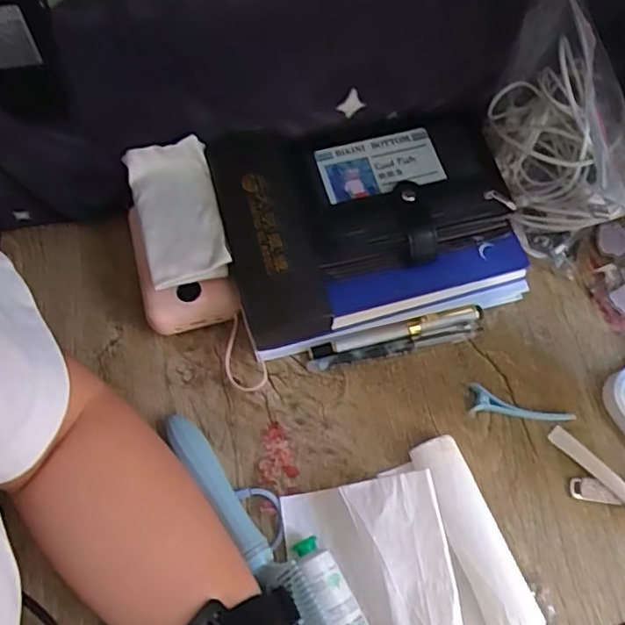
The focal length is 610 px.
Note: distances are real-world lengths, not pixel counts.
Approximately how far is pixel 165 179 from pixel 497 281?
25.9 cm

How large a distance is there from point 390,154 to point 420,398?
0.182 meters

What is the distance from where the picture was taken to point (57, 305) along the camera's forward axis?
0.477 m

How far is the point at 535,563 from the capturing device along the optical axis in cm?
39.7

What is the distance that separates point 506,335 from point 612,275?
0.099 meters

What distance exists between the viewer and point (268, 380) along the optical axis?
448mm

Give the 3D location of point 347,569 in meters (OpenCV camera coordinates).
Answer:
(0.022, 0.161, 0.385)

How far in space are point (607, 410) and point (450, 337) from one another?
123 millimetres

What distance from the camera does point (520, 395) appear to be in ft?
1.437

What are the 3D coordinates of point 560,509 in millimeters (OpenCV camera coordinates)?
(168, 133, 414)

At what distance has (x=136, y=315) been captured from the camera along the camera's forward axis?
470mm

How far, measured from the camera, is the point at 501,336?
1.520ft

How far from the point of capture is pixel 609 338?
46.5 cm

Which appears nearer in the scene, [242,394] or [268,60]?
[268,60]

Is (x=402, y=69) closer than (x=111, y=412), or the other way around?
(x=111, y=412)

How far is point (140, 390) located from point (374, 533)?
0.637 feet

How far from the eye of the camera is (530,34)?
38.7 centimetres

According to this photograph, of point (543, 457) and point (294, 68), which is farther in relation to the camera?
point (543, 457)

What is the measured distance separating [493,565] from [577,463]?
9.6 cm

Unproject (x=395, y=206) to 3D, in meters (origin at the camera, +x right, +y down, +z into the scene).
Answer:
(0.059, -0.076, 0.437)

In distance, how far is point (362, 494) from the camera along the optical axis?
1.280ft
